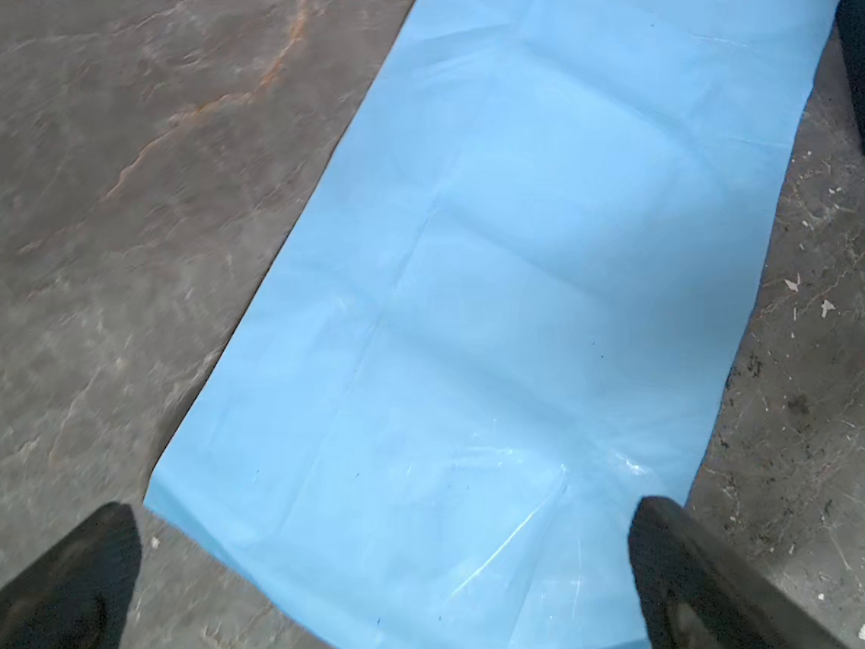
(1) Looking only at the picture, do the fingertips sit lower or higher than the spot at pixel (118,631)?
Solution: The fingertips are higher in the picture.
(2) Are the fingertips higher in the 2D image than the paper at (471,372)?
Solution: No.
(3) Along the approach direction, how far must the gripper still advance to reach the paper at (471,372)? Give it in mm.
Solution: 174 mm forward.
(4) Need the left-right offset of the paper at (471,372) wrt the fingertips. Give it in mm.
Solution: 50 mm right, more or less.
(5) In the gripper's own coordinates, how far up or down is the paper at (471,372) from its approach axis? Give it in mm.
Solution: Shift 106 mm down.
